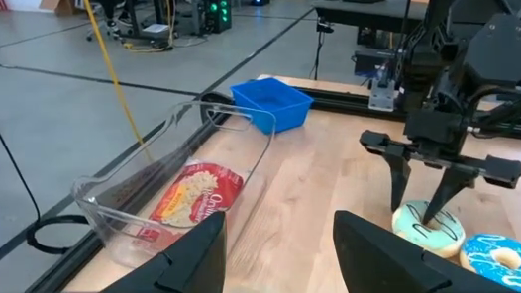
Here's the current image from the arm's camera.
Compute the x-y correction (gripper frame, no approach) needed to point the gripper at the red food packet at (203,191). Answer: Left: 0.076 meters, down: 0.134 meters.
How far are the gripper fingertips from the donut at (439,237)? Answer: ~0.348 meters.
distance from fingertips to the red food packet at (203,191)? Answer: ~0.352 meters.
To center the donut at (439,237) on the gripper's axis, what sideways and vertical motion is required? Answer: Right: 0.214 meters, down: 0.153 meters.
